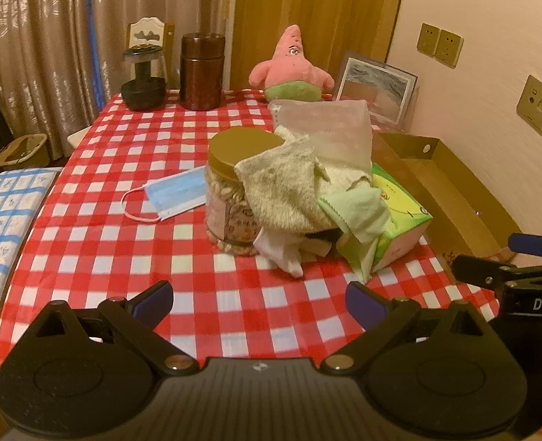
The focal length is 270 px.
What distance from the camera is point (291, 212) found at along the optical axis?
0.942 feet

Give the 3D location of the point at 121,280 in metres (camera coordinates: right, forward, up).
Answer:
(-0.184, 0.296, -0.075)

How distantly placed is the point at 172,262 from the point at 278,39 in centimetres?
67.5

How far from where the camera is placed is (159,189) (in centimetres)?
41.7

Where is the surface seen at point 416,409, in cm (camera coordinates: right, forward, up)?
(3.1, 4.0, -3.9)

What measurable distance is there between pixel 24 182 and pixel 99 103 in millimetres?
904

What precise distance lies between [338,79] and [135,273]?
69.9cm

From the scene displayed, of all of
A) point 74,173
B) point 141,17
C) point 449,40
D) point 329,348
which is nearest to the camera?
point 329,348

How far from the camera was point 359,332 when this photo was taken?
287 mm

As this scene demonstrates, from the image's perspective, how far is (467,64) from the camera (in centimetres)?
43.3

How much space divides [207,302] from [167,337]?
63 millimetres

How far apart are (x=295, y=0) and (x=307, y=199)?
659 millimetres

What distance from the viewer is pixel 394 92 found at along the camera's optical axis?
2.091 ft

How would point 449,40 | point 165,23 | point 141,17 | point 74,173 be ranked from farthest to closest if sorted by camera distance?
1. point 141,17
2. point 165,23
3. point 449,40
4. point 74,173

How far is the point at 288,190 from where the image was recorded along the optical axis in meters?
0.275

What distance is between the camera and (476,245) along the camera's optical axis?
41.3 centimetres

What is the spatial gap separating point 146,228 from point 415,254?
404mm

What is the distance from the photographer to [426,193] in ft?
1.299

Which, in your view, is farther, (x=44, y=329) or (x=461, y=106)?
(x=461, y=106)

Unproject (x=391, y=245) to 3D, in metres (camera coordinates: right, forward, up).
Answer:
(0.144, 0.305, -0.030)

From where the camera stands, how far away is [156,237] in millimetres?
351

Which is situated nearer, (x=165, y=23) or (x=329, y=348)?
(x=329, y=348)

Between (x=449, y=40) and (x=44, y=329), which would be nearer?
(x=44, y=329)
